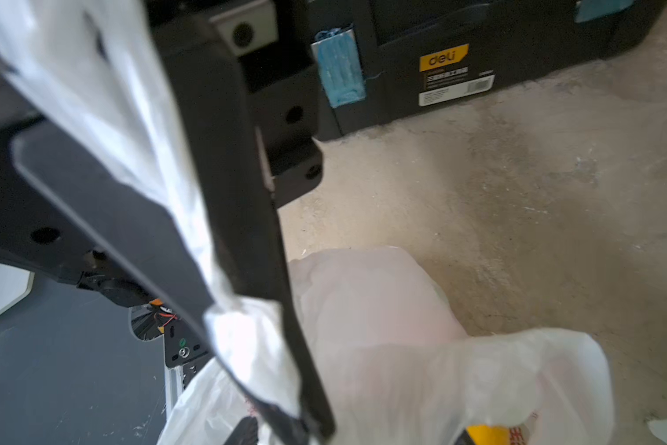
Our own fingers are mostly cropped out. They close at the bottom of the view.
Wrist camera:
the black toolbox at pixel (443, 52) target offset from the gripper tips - Right 0.128 m / up 0.136 m / forward 0.321 m
